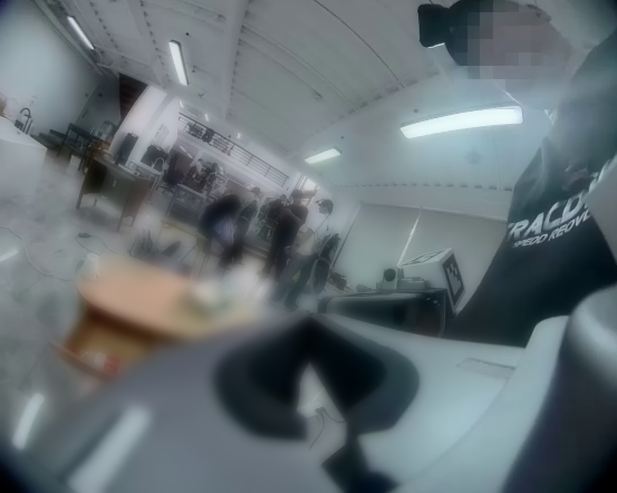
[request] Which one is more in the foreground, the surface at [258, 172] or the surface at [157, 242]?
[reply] The surface at [157, 242] sits closer.
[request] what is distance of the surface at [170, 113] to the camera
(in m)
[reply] It's 3.29 m away.
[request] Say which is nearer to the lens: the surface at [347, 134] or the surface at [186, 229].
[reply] Looks like the surface at [186, 229].
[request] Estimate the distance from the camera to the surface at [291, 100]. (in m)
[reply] I'd estimate 2.17 m.
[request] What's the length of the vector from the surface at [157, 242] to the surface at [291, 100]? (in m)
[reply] 2.76 m or so.
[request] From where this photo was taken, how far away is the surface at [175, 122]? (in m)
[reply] It's about 4.23 m away.
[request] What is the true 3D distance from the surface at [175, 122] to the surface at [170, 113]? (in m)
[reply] That's roughly 1.28 m.
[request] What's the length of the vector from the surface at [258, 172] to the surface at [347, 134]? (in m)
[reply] I get 3.47 m.
